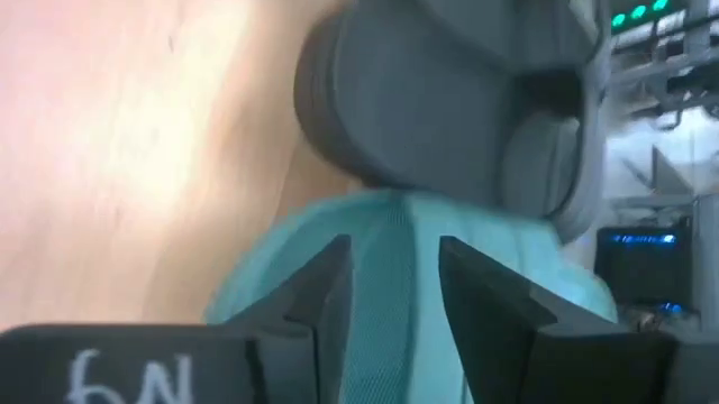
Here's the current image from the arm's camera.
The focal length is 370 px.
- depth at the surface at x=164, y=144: 167 millimetres
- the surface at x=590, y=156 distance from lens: 187 millimetres
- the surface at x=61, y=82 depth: 145 millimetres
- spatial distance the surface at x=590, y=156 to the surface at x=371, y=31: 128 millimetres
